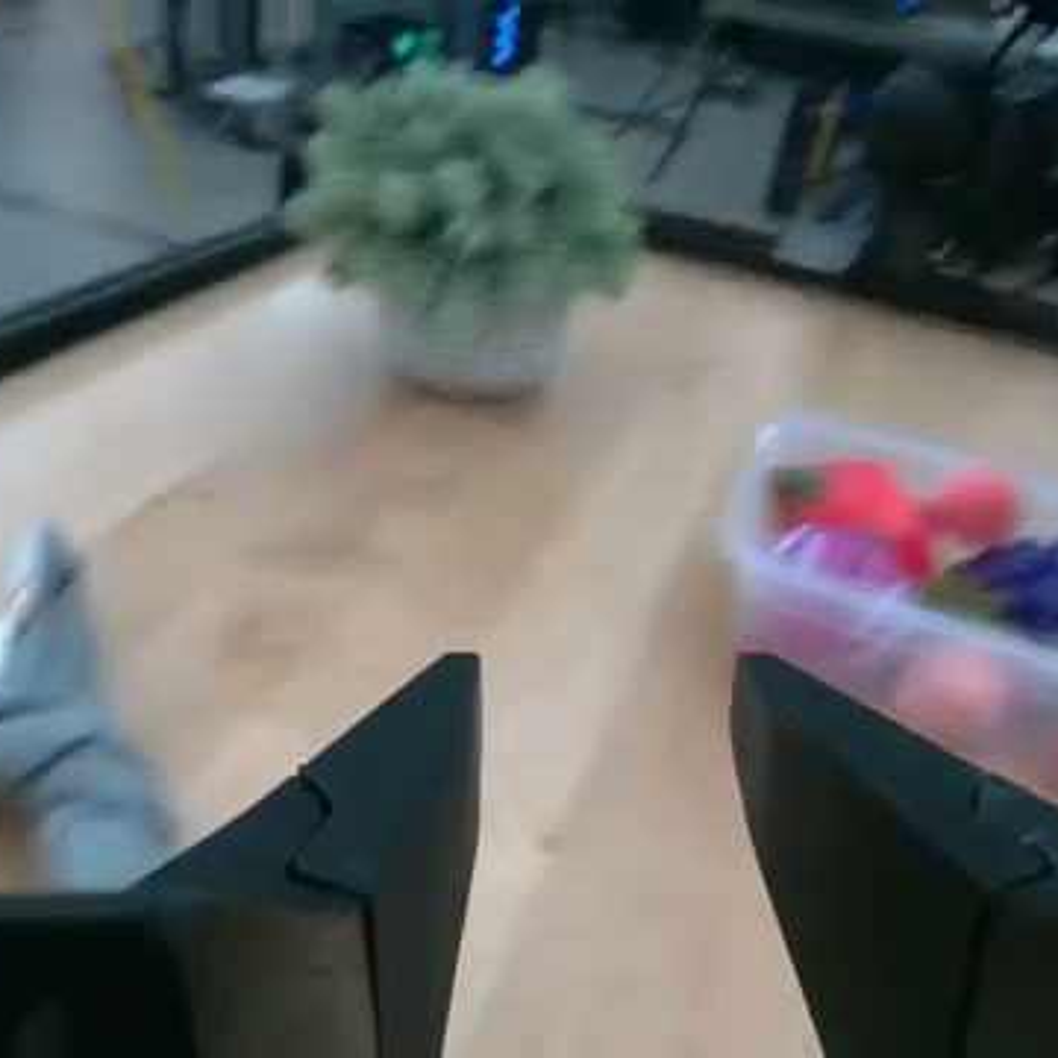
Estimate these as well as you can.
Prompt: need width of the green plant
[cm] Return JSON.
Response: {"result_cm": 14}

